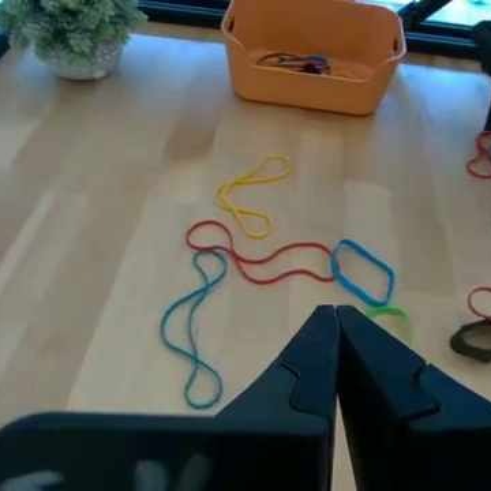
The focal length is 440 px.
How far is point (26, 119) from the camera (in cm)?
47.1
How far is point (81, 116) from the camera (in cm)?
48.2
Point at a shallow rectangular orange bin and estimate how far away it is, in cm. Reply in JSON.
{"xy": [343, 32], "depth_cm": 57.1}
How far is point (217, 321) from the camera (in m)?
0.336
